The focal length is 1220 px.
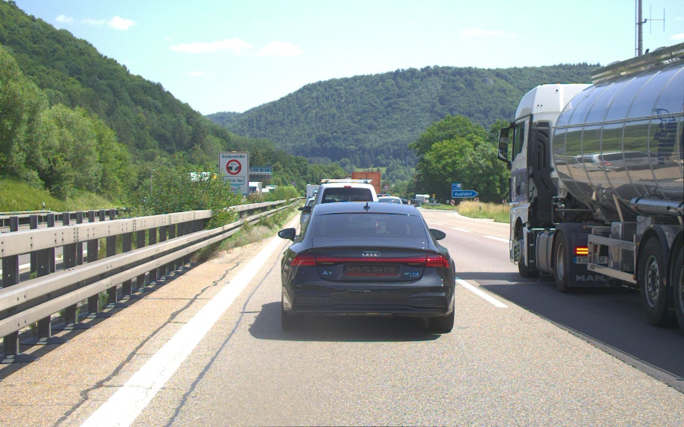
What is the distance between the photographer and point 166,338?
12586 mm

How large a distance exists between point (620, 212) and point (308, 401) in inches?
433

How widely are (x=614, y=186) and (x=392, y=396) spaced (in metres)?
9.61

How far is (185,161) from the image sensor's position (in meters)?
28.6

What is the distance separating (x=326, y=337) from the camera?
12846 millimetres

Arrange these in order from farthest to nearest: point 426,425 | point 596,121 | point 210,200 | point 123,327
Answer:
point 210,200, point 596,121, point 123,327, point 426,425

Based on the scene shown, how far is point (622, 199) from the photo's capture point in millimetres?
17780

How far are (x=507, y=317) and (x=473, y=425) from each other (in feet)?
23.6

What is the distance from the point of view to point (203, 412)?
8456 mm

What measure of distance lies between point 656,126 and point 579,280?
13.9 feet

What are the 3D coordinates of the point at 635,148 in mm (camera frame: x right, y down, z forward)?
(3863, -793, 15928)

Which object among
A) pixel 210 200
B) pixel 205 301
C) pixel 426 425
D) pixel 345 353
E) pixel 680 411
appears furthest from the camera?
pixel 210 200

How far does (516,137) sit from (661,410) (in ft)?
48.6

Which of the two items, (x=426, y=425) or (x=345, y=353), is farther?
(x=345, y=353)

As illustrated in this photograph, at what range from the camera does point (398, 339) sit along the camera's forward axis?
12516 mm

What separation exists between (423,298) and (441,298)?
23 centimetres

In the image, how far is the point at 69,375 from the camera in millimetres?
9887

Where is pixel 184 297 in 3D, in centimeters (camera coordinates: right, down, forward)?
(-224, 127, 1755)

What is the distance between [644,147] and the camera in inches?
609

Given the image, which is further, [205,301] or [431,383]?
[205,301]

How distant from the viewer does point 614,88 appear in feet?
62.1

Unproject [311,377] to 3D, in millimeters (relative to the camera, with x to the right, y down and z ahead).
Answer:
(-233, 1361, 9946)

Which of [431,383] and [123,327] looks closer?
[431,383]
